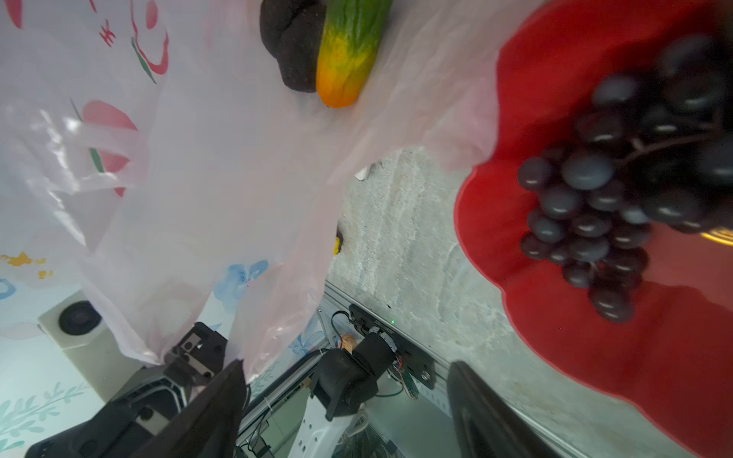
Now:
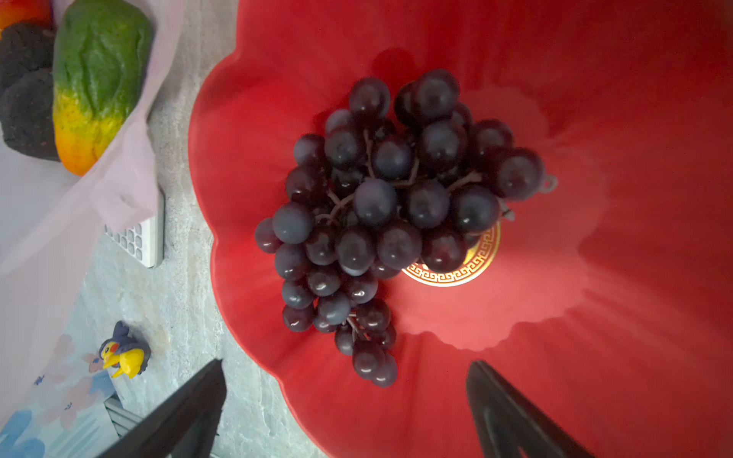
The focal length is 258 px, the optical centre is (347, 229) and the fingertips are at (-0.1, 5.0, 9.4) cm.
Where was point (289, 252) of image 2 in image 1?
[570, 195]
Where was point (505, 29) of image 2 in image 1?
out of view
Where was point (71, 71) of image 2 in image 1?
[347, 14]
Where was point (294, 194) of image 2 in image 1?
[600, 140]
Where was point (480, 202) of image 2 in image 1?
out of view
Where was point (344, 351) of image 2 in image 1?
[573, 283]
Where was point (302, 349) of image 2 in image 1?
[527, 271]
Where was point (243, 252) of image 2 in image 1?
[491, 184]
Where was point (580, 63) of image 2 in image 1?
out of view
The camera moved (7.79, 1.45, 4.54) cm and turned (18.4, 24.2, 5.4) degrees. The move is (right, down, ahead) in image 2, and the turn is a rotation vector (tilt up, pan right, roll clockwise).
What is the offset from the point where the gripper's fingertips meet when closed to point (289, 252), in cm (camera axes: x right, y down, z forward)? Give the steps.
Match in image 1: (570, 195)
Lens distortion: small
With the camera's turn undone = (570, 195) rotated by (-18.4, -24.2, -5.4) degrees = (424, 266)
Disparity in x = 424 - 289 = 135 px
Pixels from centre = 424 - 347 = 77 px
Depth = (focal length * move right - pixels from centre * move ahead) / disparity = (258 * 7.79 - 77 * 4.54) / 135 = (2009.82 - 349.58) / 135 = 1660.24 / 135 = 12.3 cm
Right of the camera = (x - centre x) * depth / focal length = (289 - 347) * 12.3 / 258 = -2.8 cm
Down from the camera = (y - centre y) * depth / focal length = (252 - 229) * 12.3 / 258 = 1.1 cm
Offset = (right, down, depth) - fingertips = (-2.8, 1.1, 12.3) - (-0.1, 5.0, 9.4) = (-2.7, -3.9, 2.9) cm
If I closed now, would that point be between the fingertips? no
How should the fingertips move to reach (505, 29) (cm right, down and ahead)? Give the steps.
Match in image 1: out of view, so can't triangulate
Estimated depth ~ 9.8 cm
Right of the camera ~ 6.1 cm
Down from the camera ~ -7.2 cm
Offset = (right, down, depth) - fingertips = (6.1, -7.2, 9.8) - (-0.1, 5.0, 9.4) = (6.2, -12.2, 0.4) cm
If I closed now, would that point be between the fingertips? no
